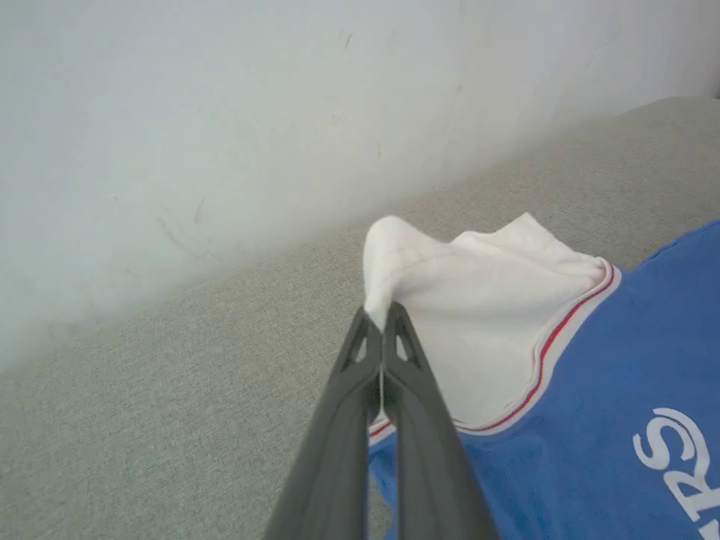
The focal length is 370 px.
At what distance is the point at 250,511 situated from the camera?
19.8 centimetres

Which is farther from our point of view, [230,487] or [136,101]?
[136,101]

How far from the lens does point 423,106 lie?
0.44 metres

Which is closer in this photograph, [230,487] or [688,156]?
[230,487]

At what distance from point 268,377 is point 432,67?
14.52 inches

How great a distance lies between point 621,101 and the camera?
591 millimetres

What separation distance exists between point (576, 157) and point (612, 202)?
85 millimetres

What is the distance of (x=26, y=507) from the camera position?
0.23m

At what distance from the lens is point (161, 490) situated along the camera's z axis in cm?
21.6

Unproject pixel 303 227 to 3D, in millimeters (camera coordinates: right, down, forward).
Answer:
(-73, -56, 491)

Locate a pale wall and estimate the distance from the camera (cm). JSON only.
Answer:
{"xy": [139, 112], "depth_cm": 32.8}

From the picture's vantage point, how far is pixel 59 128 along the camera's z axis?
0.31 m

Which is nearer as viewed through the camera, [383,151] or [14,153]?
[14,153]

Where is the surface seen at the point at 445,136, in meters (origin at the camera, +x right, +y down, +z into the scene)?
(0.114, -0.180, 0.486)

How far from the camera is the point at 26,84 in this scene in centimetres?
28.3

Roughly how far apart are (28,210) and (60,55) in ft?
0.48

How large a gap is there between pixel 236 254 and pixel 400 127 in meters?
0.26

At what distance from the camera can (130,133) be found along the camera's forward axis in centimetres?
33.7
